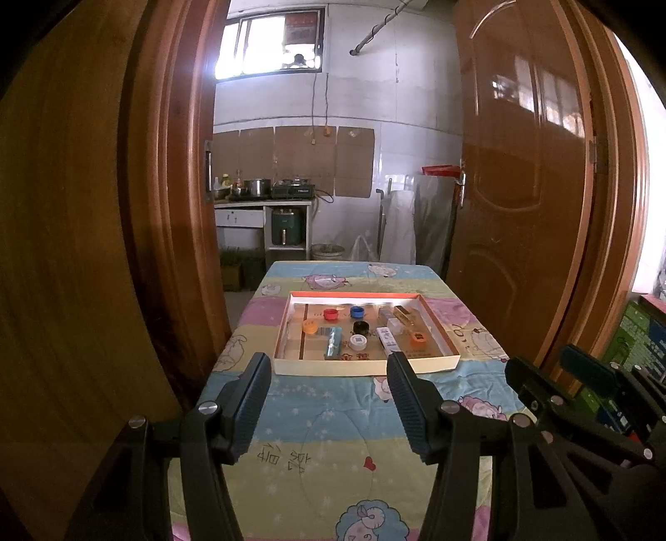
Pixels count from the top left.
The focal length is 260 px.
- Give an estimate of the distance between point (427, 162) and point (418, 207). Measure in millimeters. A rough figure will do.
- 563 millimetres
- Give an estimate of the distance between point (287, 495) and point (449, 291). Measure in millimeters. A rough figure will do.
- 646 millimetres
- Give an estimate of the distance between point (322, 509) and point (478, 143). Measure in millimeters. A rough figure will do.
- 1290 millimetres
